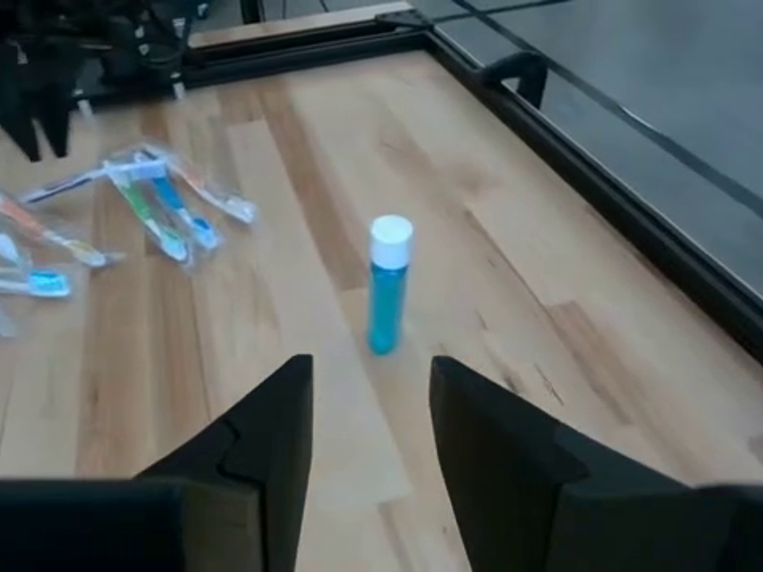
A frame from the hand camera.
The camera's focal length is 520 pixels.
Is the toothbrush at (172, 245) sitting left or right of the fingertips?
=> From what I can see, left.
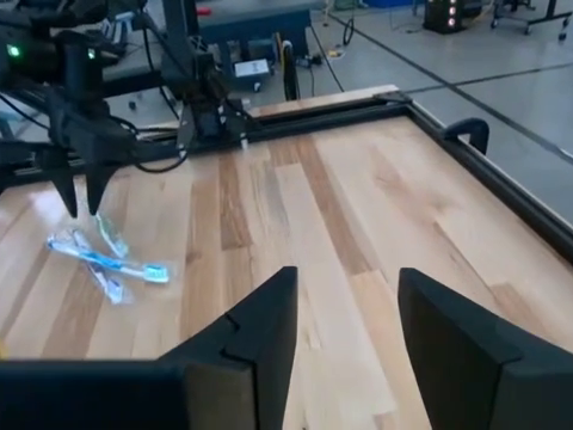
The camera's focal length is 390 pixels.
Is the blue-bristled toothbrush at (148, 272) sitting left or right of the fingertips?
=> From what I can see, left.
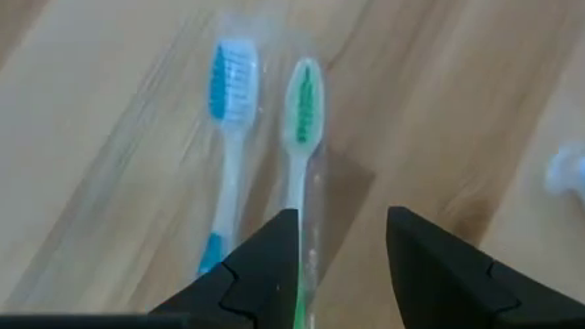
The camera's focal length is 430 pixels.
Is the toothbrush at (233, 79) sitting left or right of the fingertips?
=> From what I can see, left.
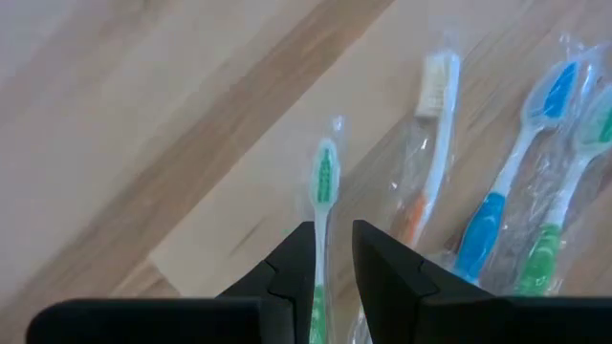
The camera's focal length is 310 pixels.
Is the blue-handled toothbrush at (545, 108) sitting left or right of the fingertips?
=> From what I can see, right.
